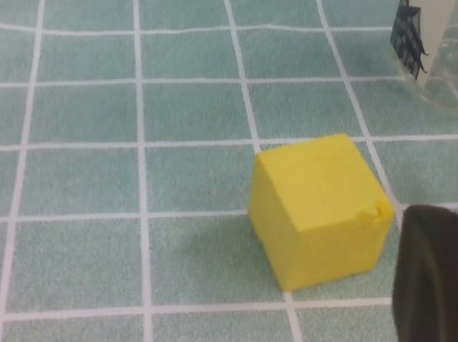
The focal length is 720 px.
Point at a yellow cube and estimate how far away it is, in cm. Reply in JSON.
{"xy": [319, 210], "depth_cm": 22.7}
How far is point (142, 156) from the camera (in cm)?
29.2
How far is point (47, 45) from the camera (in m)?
0.345
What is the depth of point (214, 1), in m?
0.377
